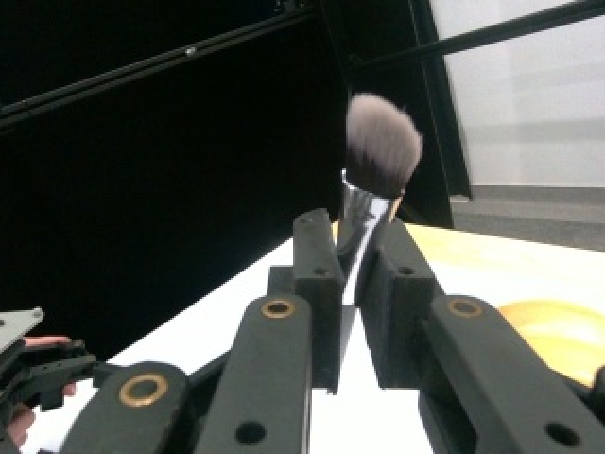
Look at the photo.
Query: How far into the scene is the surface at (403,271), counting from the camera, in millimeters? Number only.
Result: 79
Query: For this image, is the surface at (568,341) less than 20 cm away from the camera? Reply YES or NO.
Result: NO
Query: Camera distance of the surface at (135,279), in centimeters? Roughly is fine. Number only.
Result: 119
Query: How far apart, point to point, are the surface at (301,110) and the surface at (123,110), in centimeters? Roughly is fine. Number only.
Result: 58
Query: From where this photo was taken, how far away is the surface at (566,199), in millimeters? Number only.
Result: 1595
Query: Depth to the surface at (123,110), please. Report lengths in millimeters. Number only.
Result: 1108
